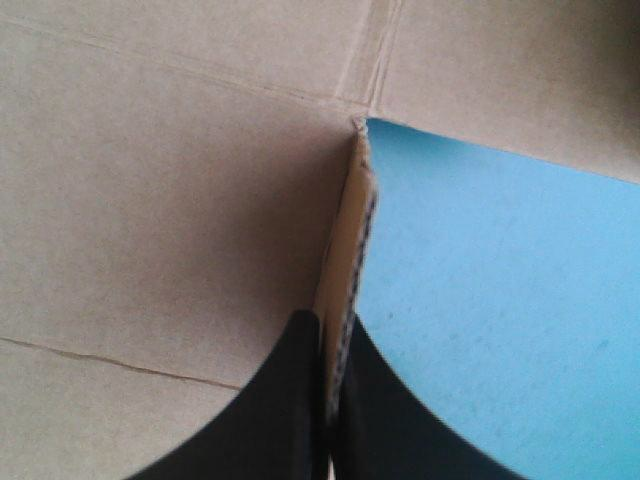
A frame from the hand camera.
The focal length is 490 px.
How far does the box located at (149,199) lie from the point of view of this shot? From the lens, the box located at (149,199) is about 0.199 metres away.
Estimate depth: pixel (411,218). Relative to the camera, pixel (411,218) sits at a depth of 0.227 metres.
